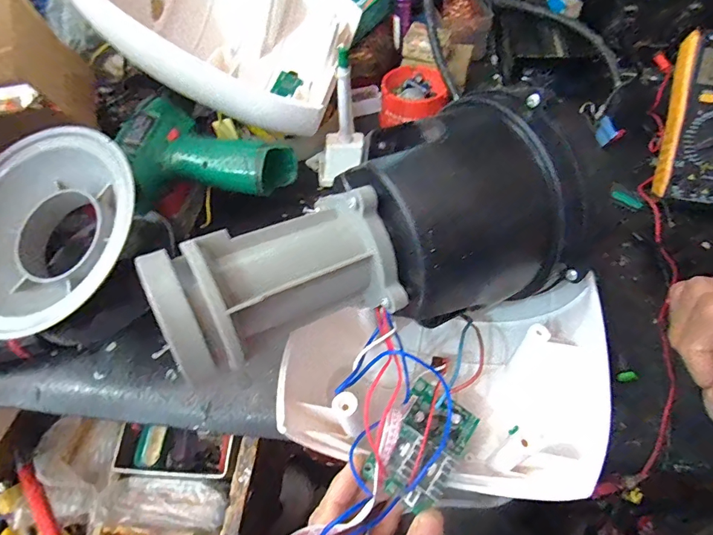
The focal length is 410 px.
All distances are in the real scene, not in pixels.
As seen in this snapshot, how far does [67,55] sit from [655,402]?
1.896ft

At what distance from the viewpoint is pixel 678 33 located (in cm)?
50.0

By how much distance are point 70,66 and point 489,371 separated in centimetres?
44.4

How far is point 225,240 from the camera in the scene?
216 millimetres

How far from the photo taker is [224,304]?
186 millimetres

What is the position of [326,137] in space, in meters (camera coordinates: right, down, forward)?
(-0.029, -0.136, 0.436)

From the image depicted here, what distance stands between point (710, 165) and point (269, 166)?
429 millimetres

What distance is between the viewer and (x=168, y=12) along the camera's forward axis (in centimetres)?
44.3

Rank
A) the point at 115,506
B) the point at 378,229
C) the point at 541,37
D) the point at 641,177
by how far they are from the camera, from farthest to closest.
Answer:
the point at 541,37, the point at 641,177, the point at 115,506, the point at 378,229

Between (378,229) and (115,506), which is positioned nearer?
(378,229)

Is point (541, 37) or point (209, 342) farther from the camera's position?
point (541, 37)

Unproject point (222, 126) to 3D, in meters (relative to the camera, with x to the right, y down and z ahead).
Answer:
(-0.140, -0.150, 0.456)

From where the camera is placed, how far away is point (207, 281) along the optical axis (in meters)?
0.185

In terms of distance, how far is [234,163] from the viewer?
0.373 m

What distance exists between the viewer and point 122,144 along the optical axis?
372 millimetres

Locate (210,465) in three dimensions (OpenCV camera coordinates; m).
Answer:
(-0.147, 0.203, 0.440)

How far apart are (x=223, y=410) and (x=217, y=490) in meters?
0.113

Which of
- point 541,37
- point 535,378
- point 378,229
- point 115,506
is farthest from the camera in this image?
point 541,37

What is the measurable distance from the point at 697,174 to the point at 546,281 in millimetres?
268

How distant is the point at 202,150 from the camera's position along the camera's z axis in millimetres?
377

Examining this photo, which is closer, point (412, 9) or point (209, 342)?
point (209, 342)

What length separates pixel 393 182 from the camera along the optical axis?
0.678 ft

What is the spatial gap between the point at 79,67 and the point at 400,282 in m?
0.382
